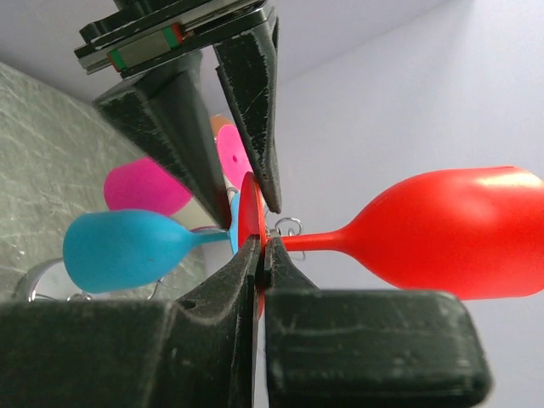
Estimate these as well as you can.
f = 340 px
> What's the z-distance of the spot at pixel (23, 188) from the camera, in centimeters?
It's 48.3 cm away.
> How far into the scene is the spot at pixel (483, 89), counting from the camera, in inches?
The camera is 29.2 in from the spot at pixel (483, 89).
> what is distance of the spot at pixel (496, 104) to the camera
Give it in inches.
I'd estimate 28.7 in.
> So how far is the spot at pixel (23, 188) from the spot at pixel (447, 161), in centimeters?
My estimate is 80.0 cm.
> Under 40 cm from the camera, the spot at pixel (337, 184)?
No.
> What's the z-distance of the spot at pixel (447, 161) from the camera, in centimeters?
Around 74.5 cm.
